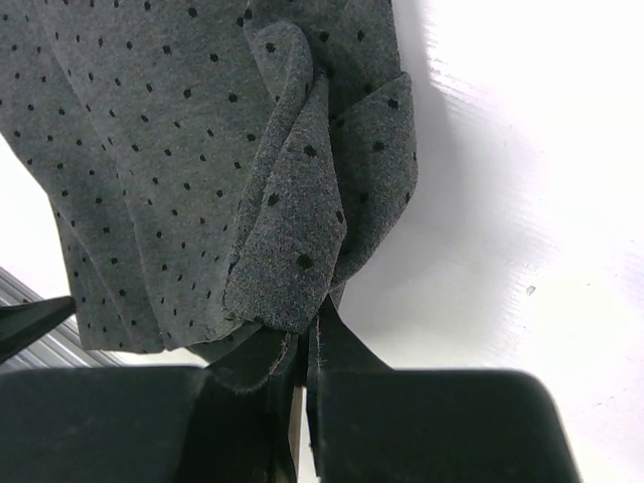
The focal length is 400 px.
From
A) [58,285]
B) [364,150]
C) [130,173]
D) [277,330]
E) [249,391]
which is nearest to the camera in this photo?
[249,391]

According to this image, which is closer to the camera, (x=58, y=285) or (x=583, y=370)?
(x=583, y=370)

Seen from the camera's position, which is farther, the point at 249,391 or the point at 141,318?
the point at 141,318

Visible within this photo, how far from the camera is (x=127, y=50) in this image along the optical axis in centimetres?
21.1

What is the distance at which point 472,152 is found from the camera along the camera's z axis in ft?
0.627

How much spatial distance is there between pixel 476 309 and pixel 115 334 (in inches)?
9.98

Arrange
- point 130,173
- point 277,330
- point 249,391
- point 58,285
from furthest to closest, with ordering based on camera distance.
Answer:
point 58,285
point 130,173
point 277,330
point 249,391

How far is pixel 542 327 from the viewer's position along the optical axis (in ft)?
0.651

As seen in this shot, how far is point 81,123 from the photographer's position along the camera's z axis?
261 millimetres

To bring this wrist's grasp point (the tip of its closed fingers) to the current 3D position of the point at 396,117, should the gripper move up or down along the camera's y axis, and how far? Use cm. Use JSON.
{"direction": "up", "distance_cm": 7.1}

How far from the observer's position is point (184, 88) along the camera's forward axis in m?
0.208

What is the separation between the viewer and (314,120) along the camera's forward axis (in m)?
0.144

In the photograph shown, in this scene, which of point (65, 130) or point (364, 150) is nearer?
point (364, 150)

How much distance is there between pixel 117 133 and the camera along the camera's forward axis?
23.6cm

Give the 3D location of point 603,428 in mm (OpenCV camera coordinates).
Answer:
(141, 93, 199)

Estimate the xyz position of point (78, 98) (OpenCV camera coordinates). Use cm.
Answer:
(-15.3, -9.1, 24.5)

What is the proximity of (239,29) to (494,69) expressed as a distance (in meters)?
0.119

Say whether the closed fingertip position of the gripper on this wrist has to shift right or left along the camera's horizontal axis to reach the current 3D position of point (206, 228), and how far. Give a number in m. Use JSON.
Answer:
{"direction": "left", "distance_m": 0.064}

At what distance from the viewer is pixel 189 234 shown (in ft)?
0.798

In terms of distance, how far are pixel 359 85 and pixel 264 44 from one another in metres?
0.047

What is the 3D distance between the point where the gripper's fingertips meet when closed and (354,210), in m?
0.040

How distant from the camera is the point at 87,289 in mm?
300

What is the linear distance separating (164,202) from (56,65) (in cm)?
11.6

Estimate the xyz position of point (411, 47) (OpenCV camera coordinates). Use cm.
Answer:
(4.2, -9.5, 19.1)

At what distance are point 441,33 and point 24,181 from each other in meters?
0.378

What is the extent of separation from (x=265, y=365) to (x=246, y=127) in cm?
15.2

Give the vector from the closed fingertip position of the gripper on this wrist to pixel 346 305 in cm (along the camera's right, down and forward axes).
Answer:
(1.9, 1.8, 9.5)
